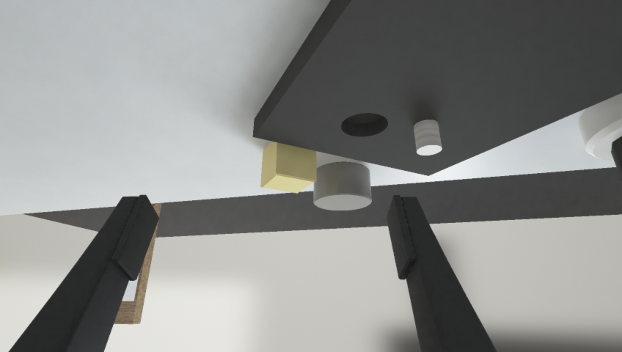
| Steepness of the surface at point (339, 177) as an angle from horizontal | 90 degrees |
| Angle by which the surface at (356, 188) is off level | 90 degrees |
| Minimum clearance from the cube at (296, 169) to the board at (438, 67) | 1 cm |
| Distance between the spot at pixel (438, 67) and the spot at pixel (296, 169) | 11 cm |
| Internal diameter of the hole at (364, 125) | 3 cm |
